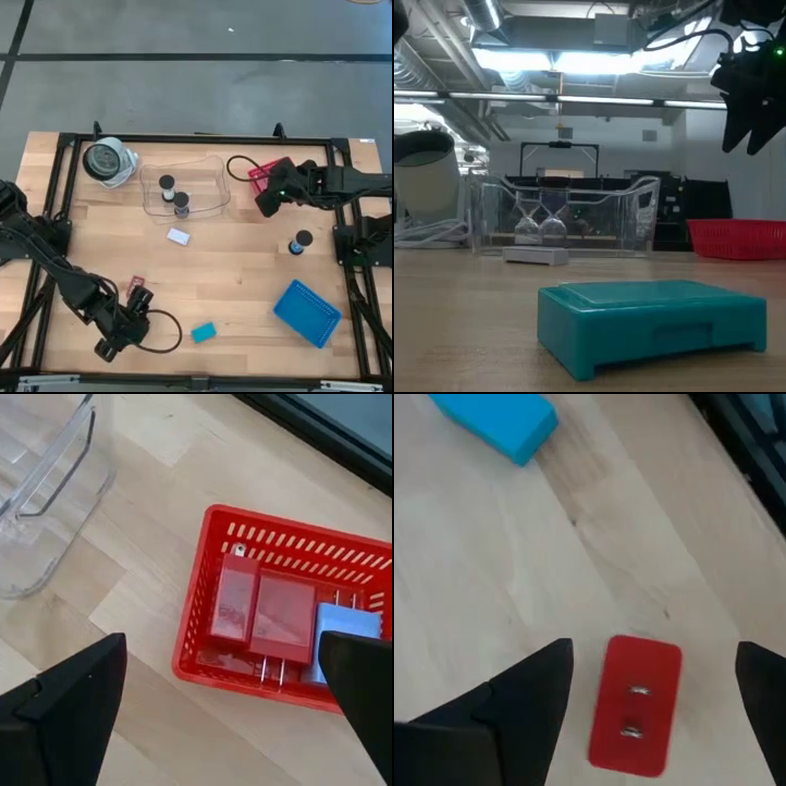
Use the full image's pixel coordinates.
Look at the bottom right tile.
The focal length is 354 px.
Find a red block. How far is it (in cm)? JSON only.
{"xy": [635, 704], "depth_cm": 12.1}
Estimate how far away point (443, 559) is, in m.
0.189
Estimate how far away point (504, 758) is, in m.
0.061
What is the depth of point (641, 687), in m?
0.121
